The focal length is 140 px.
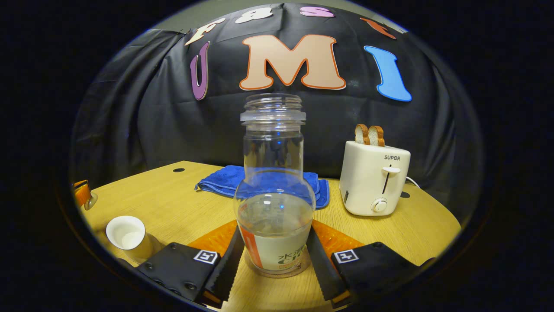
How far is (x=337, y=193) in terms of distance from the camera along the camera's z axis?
367 millimetres

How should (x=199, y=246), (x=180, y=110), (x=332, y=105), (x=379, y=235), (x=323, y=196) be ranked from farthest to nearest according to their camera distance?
(x=180, y=110) > (x=332, y=105) > (x=323, y=196) > (x=379, y=235) > (x=199, y=246)

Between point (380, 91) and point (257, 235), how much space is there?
553 millimetres

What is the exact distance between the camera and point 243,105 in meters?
0.48

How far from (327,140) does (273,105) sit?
15.76 inches

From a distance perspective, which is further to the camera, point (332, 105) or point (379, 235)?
point (332, 105)

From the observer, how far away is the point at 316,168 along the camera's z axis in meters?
0.48

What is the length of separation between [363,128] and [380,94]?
0.789 feet

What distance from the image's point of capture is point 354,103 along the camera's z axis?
14.63 inches

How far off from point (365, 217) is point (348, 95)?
1.345 ft

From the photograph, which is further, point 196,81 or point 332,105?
point 196,81

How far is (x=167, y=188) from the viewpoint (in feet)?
1.10

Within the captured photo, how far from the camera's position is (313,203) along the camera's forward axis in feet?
0.31

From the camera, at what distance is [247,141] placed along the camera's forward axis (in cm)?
8.4

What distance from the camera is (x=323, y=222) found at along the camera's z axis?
0.794ft

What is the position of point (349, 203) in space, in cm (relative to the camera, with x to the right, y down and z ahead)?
(15.5, 10.6, 25.7)

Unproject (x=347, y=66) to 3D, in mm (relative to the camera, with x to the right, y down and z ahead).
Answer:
(245, -370, 328)

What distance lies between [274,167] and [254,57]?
0.56 m

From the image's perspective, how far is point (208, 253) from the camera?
2.50 inches

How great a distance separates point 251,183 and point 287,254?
2.82 inches

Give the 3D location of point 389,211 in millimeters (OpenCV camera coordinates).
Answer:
(244, 128, 206)

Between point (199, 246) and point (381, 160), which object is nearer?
point (199, 246)

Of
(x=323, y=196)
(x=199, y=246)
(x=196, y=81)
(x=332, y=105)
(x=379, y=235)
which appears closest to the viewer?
(x=199, y=246)
